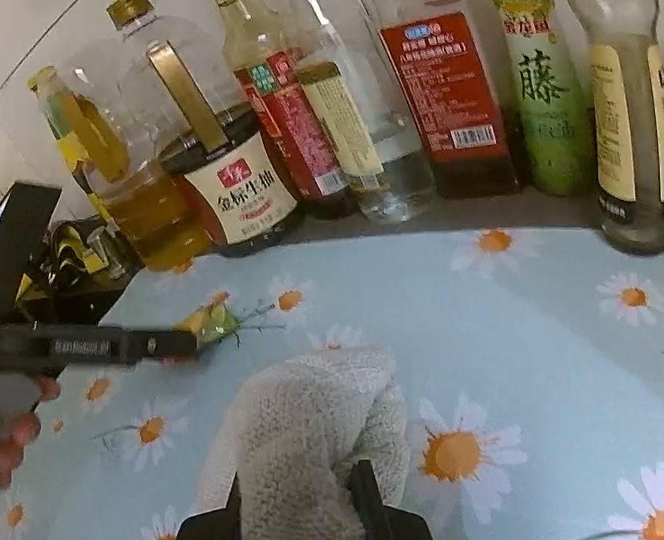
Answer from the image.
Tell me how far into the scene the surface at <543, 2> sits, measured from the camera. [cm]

23.4

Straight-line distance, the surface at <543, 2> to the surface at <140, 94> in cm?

33.9

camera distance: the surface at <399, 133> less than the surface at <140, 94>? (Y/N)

Y

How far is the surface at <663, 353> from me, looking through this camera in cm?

18.4

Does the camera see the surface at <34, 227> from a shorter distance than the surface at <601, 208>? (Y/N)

Y

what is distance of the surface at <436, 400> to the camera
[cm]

22.0

